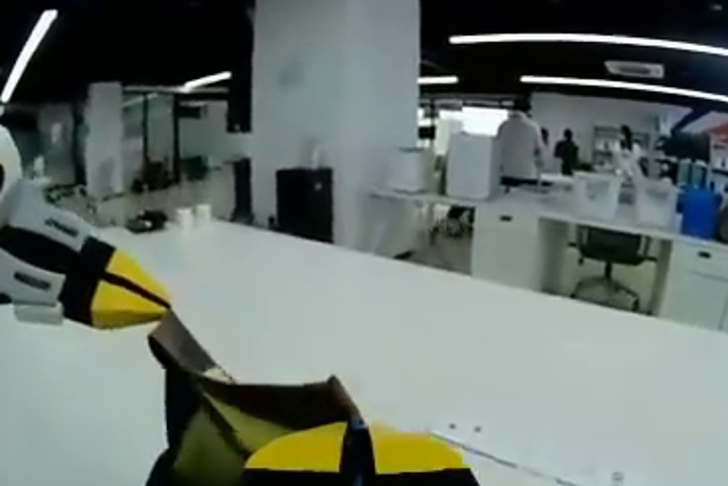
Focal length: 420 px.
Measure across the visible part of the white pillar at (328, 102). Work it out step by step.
True span ≈ 138.3 cm
Edges: (253, 101), (416, 105)
Apparent span = √((416 - 253)² + (105 - 101)²) = 163 px
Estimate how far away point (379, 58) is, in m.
3.076
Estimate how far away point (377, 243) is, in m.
3.390
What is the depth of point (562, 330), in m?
0.765
